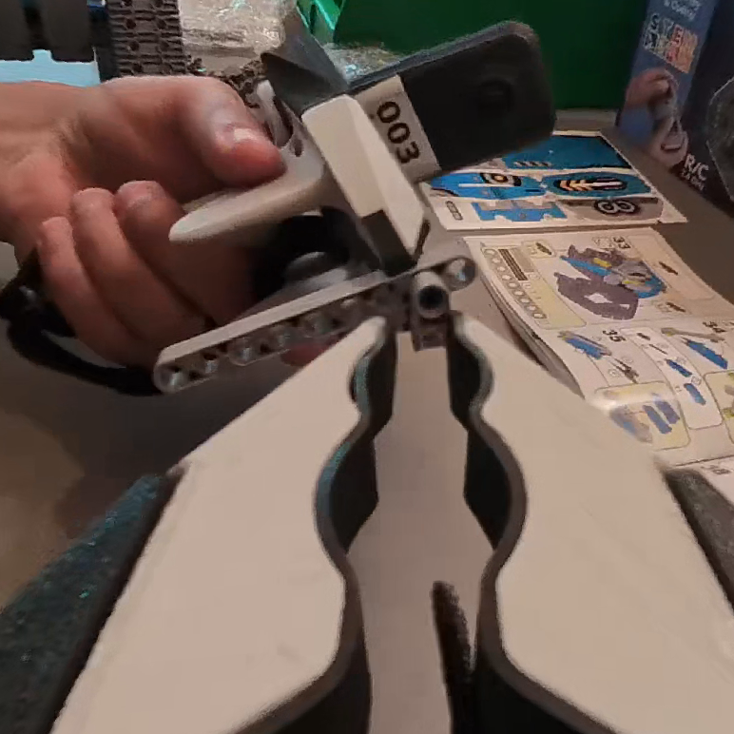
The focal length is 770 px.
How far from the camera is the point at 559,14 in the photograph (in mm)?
543

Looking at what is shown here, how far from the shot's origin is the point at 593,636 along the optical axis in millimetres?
71

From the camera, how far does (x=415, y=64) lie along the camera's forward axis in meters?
0.290

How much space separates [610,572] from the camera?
0.078 m

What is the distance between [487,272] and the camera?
1.344 ft

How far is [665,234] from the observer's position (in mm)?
468

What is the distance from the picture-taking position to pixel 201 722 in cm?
6.6

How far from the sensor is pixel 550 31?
21.69 inches

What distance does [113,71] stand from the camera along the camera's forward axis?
1.549 feet
